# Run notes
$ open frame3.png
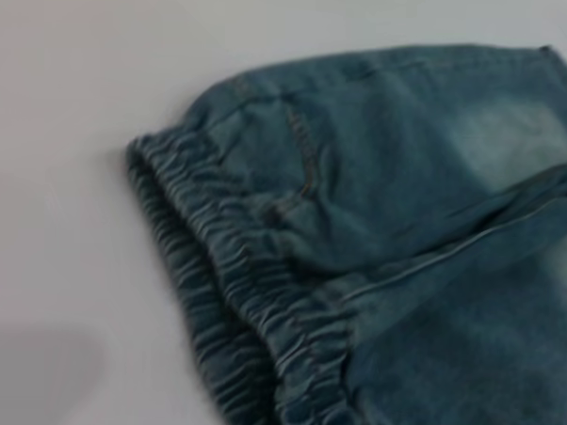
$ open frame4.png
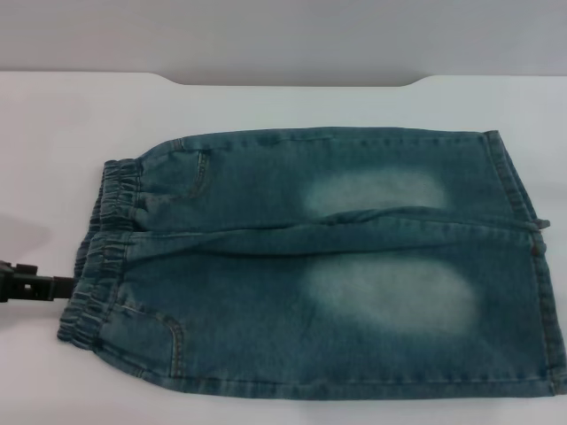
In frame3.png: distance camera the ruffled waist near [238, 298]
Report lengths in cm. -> 27.7 centimeters
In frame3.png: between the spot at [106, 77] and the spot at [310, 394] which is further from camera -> The spot at [106, 77]
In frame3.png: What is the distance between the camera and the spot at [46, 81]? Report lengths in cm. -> 32.2 centimeters
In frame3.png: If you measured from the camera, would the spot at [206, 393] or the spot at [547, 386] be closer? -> The spot at [206, 393]
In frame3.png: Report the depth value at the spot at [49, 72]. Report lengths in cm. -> 32.6 centimeters
